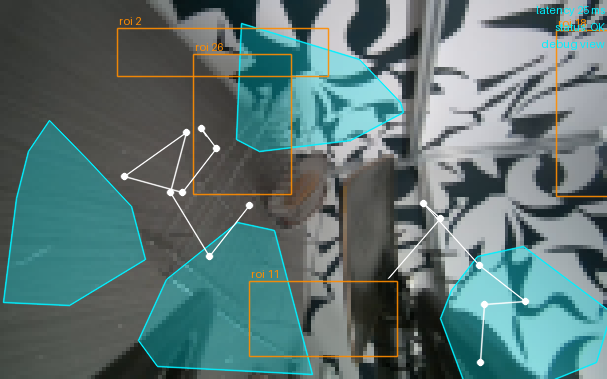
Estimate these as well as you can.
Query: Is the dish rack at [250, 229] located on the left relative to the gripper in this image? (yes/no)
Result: yes
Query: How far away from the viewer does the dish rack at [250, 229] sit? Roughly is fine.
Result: approximately 49 centimetres
